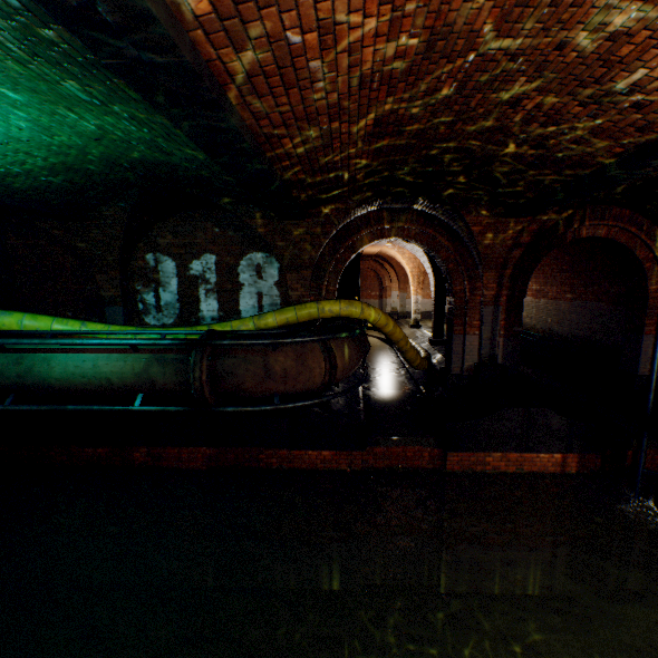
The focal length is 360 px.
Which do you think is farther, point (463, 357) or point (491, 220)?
point (463, 357)

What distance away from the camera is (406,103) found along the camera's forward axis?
3.81m

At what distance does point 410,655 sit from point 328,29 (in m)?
10.2

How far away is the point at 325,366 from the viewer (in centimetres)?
608

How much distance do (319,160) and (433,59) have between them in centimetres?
222

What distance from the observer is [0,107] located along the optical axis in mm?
4015

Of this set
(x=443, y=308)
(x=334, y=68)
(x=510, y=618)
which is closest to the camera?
(x=334, y=68)

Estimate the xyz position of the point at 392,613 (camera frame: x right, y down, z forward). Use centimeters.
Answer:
(143, 644, 784)

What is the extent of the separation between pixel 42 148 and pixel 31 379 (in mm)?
3486

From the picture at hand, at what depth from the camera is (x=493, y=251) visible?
8703 millimetres

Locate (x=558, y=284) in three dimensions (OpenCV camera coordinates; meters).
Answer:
(9.25, -1.76, 14.23)

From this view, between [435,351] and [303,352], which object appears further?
[435,351]

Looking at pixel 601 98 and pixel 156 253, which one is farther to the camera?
pixel 156 253

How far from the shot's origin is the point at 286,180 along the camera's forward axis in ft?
18.3

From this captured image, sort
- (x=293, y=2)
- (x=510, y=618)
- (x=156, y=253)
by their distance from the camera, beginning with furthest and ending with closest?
(x=156, y=253) > (x=510, y=618) > (x=293, y=2)

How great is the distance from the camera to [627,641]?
7.26 metres

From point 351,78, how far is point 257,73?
0.87 meters

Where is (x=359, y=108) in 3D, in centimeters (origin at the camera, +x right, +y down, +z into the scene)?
(32, -229, 379)

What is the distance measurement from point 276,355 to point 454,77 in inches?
164

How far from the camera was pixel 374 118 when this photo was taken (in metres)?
4.08

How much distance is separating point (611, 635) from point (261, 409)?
9.09m

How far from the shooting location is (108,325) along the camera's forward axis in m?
7.33

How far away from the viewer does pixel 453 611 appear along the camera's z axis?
7824mm
